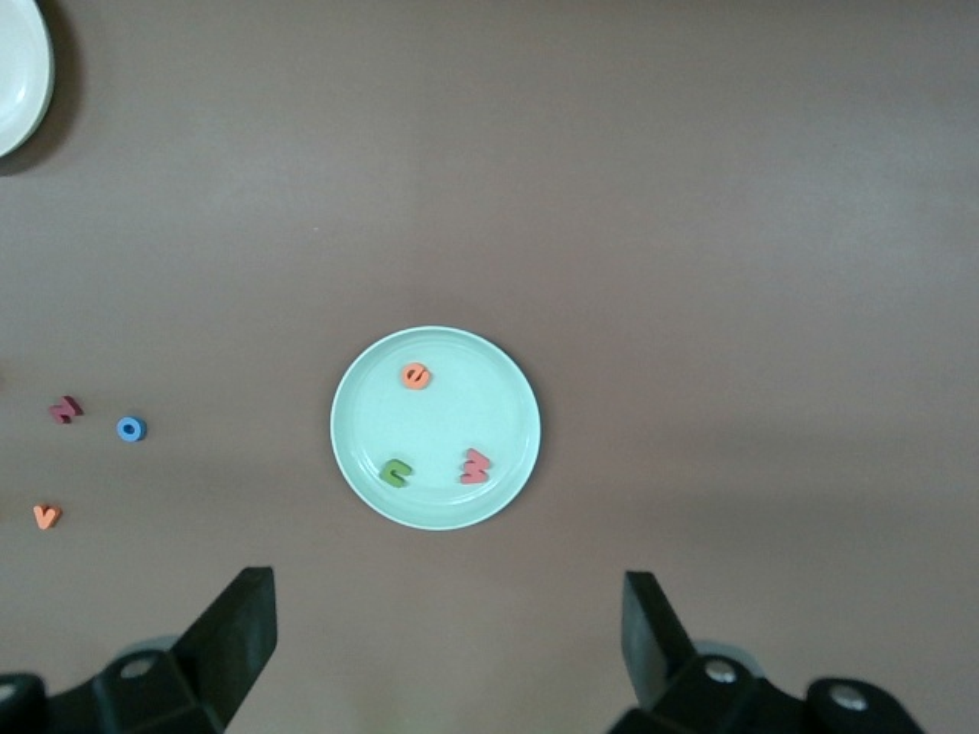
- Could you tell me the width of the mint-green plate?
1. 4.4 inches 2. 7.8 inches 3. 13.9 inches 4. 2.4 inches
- 2.
